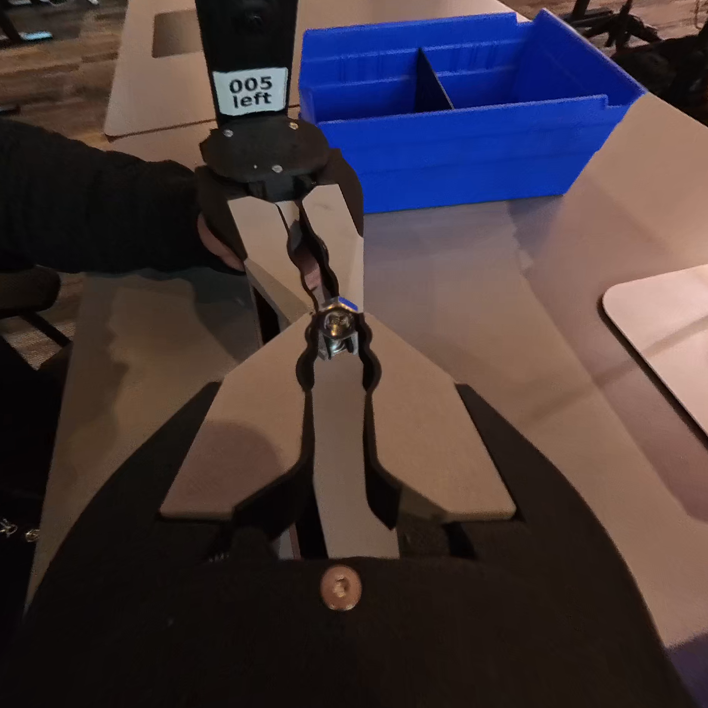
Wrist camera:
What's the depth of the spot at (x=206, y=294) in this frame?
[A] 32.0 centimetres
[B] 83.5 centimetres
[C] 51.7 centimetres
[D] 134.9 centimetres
[A] 32.0 centimetres
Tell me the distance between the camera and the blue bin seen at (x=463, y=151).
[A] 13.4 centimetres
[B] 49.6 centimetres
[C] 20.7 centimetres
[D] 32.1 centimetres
[D] 32.1 centimetres
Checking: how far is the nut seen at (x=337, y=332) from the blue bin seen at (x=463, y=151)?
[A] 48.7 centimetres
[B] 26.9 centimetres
[B] 26.9 centimetres
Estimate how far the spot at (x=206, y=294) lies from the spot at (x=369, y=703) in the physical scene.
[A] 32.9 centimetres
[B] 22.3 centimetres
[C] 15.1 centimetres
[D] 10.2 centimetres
[A] 32.9 centimetres
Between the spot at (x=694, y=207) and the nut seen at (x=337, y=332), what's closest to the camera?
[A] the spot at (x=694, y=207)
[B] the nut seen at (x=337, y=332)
[B] the nut seen at (x=337, y=332)
